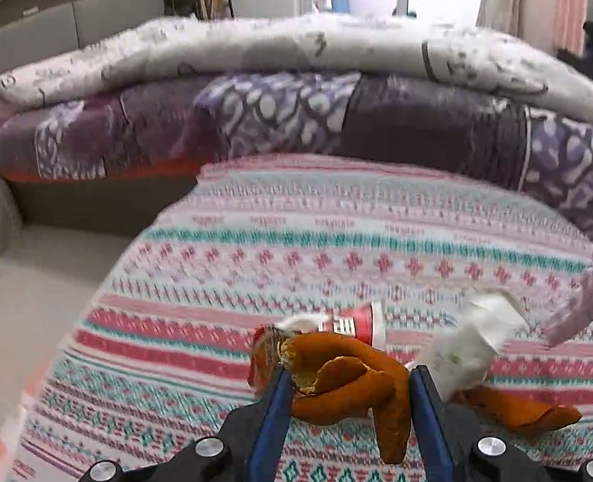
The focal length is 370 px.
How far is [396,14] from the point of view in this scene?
7.017ft

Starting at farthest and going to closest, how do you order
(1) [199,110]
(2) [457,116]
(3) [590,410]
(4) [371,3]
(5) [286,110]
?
(4) [371,3]
(1) [199,110]
(5) [286,110]
(2) [457,116]
(3) [590,410]

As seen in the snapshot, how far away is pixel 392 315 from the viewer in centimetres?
28.9

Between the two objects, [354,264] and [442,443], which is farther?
[354,264]

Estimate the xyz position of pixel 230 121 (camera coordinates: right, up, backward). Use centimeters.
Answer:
(-11.2, 19.6, -57.6)

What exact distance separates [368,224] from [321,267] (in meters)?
0.072

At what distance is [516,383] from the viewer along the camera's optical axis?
22.3 centimetres

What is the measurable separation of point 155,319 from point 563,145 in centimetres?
56.0

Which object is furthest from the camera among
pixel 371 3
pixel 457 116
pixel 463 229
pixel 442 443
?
pixel 371 3

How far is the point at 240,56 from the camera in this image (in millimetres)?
636

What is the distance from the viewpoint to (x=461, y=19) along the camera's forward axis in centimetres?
199.5

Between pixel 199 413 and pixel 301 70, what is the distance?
564 mm

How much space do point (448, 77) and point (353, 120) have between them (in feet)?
0.588

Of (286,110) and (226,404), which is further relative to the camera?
(286,110)

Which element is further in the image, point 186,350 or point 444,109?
point 444,109

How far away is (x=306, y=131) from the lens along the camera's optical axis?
53.5 centimetres

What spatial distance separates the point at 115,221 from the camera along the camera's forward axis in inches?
33.84

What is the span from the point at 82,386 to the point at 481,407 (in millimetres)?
316

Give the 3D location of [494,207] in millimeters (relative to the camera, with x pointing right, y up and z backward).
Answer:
(237, 47, -399)

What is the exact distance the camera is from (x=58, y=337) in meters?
0.657

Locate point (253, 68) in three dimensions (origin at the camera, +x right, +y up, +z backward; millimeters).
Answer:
(-90, 326, -635)

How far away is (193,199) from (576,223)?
547 mm

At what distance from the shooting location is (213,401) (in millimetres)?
243
